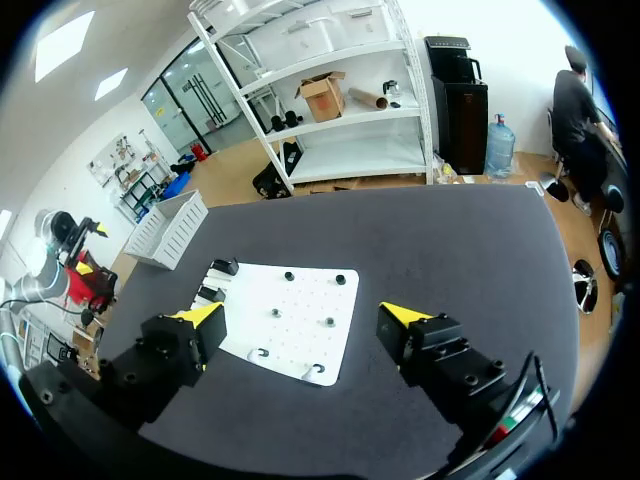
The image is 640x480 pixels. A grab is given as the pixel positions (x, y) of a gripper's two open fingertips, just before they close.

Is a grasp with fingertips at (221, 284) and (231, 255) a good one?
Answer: Yes

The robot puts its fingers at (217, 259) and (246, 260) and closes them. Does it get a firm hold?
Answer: No

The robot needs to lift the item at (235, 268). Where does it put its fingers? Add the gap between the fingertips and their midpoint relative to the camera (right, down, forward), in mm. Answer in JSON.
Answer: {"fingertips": [[213, 269], [243, 270]], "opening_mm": 82, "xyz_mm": [-151, 70, 374]}

